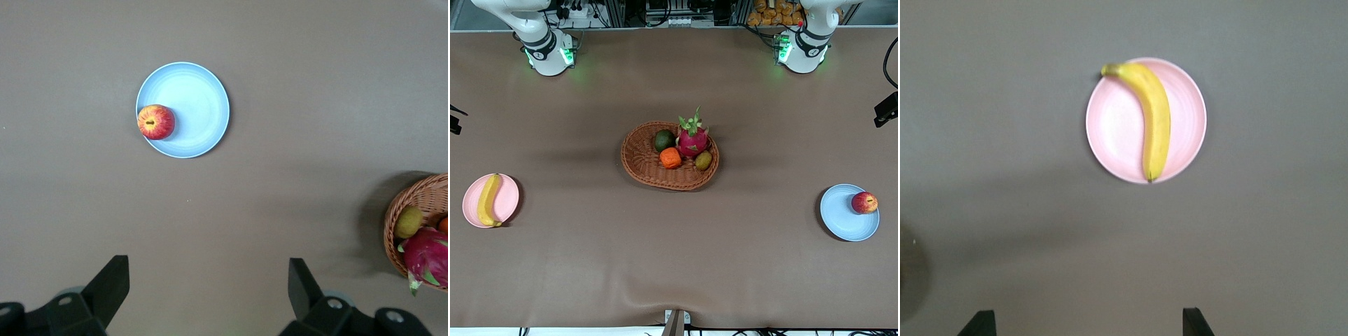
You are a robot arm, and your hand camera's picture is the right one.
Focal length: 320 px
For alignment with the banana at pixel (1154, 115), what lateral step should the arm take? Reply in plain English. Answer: Close to 3 in to the right.
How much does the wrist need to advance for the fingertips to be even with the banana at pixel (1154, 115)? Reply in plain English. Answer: 14 in in the pointing direction.
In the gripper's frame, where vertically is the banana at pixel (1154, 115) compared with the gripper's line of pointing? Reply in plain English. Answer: 6 in up in the wrist view.
